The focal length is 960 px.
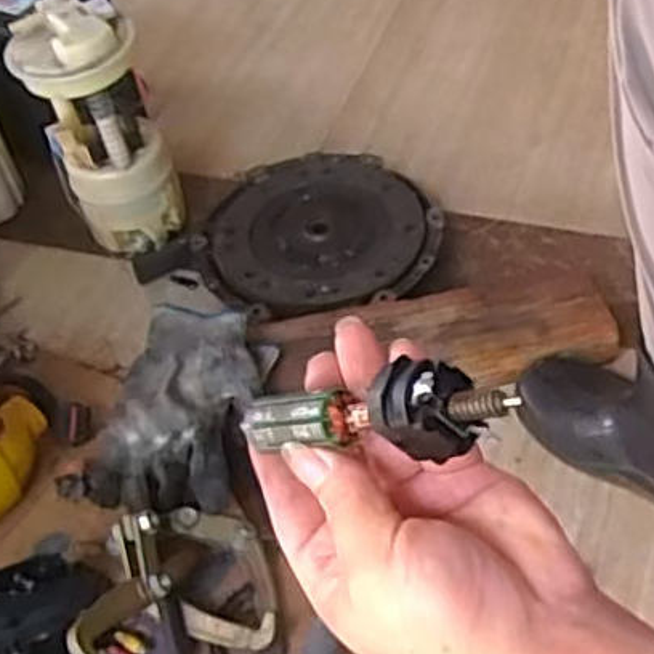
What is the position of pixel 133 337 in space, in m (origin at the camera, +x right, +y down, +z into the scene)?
(-0.196, 0.012, 1.004)

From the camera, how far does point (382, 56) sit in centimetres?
127.3

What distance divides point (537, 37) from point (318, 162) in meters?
0.389

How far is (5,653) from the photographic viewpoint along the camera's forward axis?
0.701 metres

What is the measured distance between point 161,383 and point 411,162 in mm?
432

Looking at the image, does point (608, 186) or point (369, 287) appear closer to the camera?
point (369, 287)

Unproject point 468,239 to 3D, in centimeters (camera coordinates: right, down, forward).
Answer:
(15.2, -9.2, 102.5)

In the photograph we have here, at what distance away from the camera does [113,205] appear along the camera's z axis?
1.042 metres

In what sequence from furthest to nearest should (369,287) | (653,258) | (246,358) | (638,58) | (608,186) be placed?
(608,186) → (369,287) → (246,358) → (653,258) → (638,58)

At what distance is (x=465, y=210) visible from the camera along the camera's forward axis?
105.2 centimetres

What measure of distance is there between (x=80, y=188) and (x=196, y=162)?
17.2 centimetres

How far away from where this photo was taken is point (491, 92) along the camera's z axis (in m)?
1.194

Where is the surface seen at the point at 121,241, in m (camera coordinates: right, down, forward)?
(-0.222, -0.092, 1.075)

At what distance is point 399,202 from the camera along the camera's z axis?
1031 mm

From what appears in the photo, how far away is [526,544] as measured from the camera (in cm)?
31.2

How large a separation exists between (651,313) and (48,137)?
0.669 meters

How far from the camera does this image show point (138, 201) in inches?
41.11

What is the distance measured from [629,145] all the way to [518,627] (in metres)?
0.345

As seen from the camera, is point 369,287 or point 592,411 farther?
point 369,287

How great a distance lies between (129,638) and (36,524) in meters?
0.150

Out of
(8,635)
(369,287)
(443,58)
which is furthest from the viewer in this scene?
(443,58)

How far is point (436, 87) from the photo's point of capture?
1212 mm

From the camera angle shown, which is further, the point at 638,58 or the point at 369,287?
the point at 369,287
